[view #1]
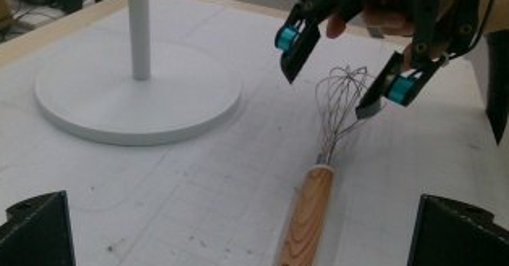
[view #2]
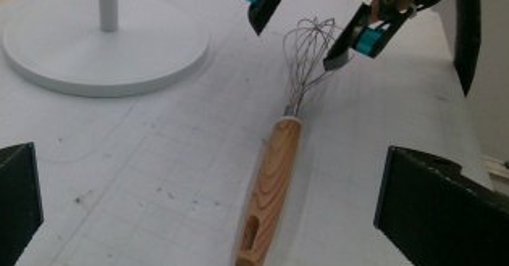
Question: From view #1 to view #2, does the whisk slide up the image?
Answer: Yes

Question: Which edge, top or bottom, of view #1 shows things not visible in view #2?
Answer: Top

